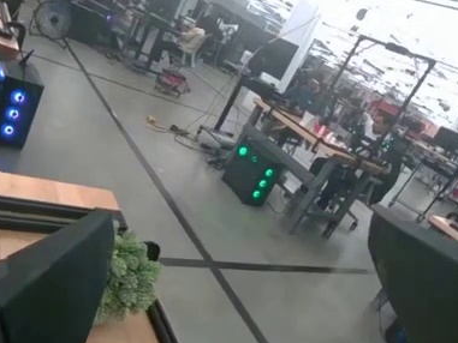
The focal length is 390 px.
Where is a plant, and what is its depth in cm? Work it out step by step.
Location: (129, 293)
Endpoints: (123, 318), (141, 243)
Apparent size = sqrt((141 - 123)**2 + (318 - 243)**2) = 77 px
True size ~ 10.4 cm
Distance = focal length * true size / apparent size = 390 * 10.4 / 77 = 52.7 cm
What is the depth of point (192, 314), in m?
1.898
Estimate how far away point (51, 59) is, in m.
4.400
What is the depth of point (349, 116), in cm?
358.4
